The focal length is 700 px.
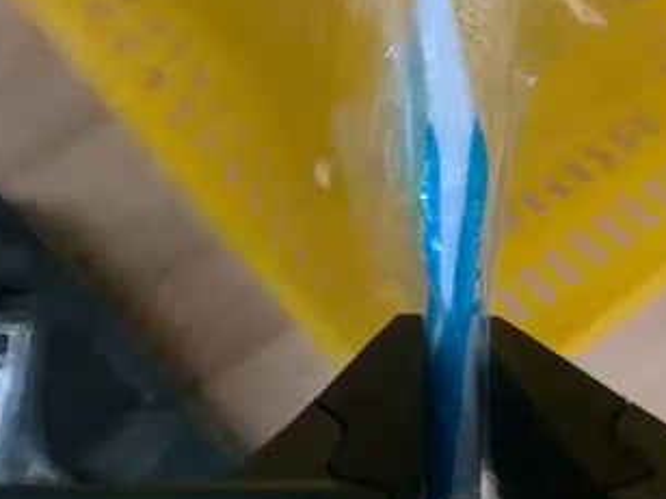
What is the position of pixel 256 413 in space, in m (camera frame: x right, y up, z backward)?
(-0.021, -0.045, -0.197)

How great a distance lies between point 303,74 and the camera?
162mm

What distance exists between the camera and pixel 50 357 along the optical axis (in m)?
0.175

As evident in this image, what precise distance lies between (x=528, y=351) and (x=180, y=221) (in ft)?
0.351

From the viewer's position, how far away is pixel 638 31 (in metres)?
0.171

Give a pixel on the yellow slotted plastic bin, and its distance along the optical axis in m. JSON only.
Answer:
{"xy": [641, 117], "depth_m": 0.174}

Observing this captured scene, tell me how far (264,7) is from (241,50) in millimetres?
11

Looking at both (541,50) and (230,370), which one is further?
(230,370)

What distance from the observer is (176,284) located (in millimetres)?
179

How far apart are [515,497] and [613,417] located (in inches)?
0.73

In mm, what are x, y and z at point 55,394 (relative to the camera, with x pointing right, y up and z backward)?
(-68, -36, -179)

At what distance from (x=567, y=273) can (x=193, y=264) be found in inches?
3.56

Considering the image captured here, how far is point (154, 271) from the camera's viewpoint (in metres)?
0.177

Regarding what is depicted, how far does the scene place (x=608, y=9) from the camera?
0.555ft

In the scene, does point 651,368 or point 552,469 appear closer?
point 552,469

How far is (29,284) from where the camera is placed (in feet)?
0.552

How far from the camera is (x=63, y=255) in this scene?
0.170 m

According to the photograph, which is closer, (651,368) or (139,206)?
(139,206)
